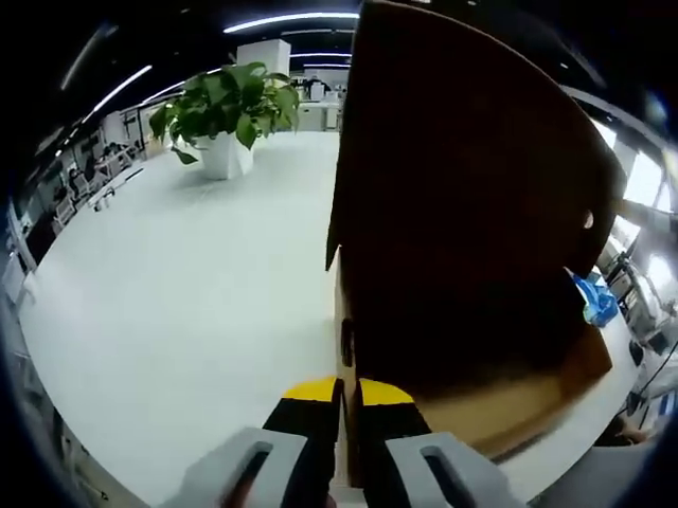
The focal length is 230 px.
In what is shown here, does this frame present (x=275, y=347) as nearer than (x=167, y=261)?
Yes

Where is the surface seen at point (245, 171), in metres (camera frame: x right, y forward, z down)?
(-0.260, 0.470, -0.260)

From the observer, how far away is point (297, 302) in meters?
0.235

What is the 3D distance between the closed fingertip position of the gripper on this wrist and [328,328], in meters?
0.094

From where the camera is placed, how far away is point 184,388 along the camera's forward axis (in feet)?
0.490

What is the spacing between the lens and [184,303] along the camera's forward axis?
0.214 metres

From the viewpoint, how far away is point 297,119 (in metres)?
0.435

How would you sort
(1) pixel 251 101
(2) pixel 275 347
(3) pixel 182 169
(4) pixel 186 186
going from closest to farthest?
1. (2) pixel 275 347
2. (1) pixel 251 101
3. (4) pixel 186 186
4. (3) pixel 182 169

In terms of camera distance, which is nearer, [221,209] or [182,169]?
[221,209]

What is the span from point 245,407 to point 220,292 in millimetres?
138

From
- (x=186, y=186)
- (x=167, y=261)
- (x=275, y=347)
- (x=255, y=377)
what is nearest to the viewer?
(x=255, y=377)

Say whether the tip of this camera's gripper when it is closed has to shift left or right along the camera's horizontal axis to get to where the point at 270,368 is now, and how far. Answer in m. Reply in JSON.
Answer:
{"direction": "left", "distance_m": 0.069}

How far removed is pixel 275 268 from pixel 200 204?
0.271 meters

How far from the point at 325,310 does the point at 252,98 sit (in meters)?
0.450

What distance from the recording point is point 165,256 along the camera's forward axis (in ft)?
0.858

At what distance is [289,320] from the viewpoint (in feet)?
0.718

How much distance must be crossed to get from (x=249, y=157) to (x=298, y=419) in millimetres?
587

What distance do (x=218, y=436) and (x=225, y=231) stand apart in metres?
0.288

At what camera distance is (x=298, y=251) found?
0.290m

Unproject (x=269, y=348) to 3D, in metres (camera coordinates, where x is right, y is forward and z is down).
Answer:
(-0.076, 0.195, 0.069)

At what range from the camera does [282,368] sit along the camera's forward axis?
7.21 inches

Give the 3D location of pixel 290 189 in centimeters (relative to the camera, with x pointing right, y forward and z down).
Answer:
(-11.8, 41.3, -17.3)

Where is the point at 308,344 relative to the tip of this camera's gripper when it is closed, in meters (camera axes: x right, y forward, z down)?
(-0.036, 0.079, 0.015)

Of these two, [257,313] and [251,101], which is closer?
[257,313]

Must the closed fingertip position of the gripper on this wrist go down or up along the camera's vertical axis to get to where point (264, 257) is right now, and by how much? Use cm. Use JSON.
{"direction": "up", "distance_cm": 7.4}

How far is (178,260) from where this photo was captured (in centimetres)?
25.8

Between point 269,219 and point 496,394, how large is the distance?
379 mm
